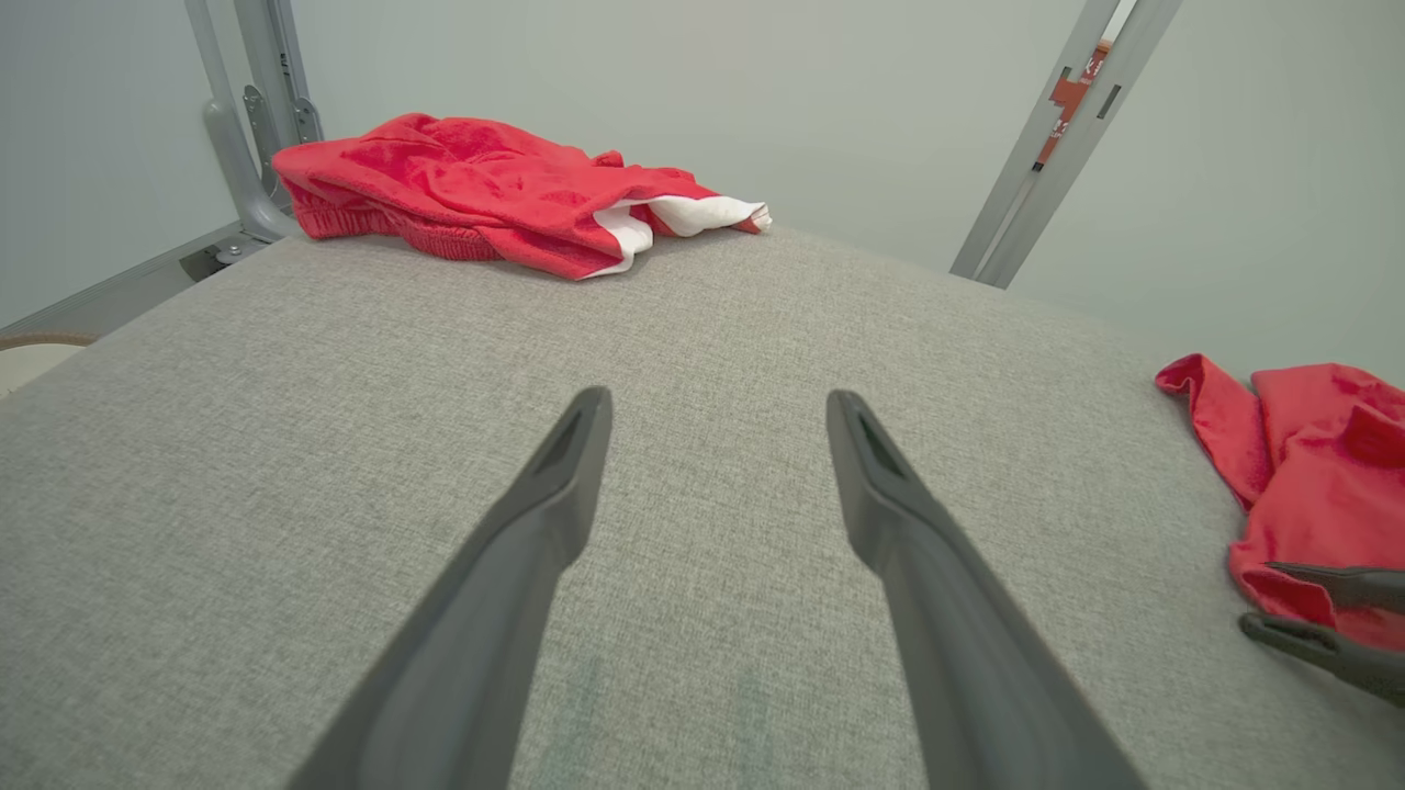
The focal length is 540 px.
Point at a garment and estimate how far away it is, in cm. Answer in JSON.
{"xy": [461, 184], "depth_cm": 32.0}
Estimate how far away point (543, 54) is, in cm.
67.6
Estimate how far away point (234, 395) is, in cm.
20.6
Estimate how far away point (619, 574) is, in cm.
17.6
